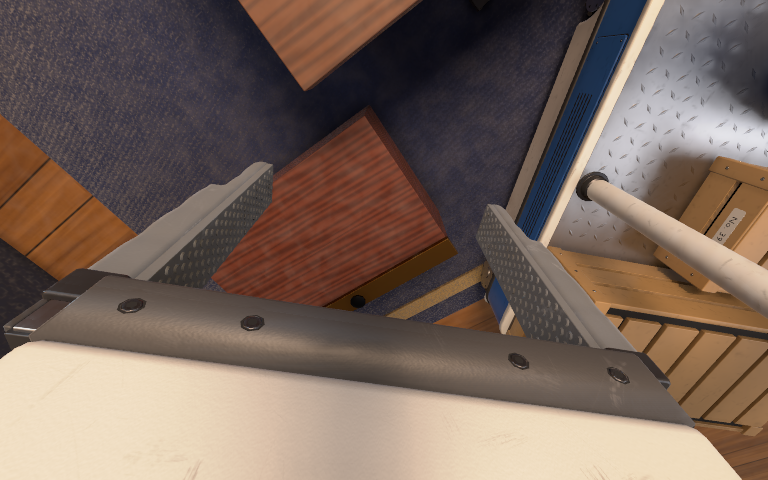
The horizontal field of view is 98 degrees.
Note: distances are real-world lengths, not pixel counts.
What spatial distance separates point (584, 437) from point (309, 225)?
0.756 meters

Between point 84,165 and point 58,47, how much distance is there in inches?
11.26

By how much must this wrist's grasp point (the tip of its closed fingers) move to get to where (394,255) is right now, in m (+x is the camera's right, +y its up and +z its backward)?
(0.028, -0.060, -0.613)

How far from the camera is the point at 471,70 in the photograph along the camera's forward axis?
2.651 feet

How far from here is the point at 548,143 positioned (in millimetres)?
752

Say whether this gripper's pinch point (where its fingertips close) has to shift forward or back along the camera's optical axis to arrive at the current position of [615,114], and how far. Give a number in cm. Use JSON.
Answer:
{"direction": "forward", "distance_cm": 39.0}

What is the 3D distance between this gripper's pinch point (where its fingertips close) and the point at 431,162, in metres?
0.741

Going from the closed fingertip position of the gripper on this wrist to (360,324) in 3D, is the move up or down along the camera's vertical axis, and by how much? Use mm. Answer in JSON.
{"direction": "down", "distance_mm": 42}

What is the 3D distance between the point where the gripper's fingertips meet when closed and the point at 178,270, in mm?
123

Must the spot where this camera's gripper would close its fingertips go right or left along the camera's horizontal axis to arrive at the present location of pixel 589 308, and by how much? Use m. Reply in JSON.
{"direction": "right", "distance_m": 0.077}

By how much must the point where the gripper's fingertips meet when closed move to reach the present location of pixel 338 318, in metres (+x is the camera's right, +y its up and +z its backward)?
(-0.008, -0.041, 0.130)

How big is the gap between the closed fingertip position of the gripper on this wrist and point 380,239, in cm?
59.3

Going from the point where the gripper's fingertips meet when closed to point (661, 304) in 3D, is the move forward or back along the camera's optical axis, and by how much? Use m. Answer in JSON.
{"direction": "forward", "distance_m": 0.384}

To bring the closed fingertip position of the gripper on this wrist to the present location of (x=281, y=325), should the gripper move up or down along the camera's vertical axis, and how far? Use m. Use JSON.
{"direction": "down", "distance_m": 0.041}

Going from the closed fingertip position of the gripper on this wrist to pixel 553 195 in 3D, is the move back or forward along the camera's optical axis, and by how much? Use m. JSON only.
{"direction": "forward", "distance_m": 0.491}

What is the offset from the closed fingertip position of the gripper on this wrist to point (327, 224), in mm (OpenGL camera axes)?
(-128, 13, -575)

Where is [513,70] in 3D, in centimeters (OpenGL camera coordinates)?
(30.9, 40.5, -80.7)

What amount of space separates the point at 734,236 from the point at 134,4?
4.195 feet

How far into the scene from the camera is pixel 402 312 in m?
1.141

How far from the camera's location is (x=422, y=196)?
811 mm
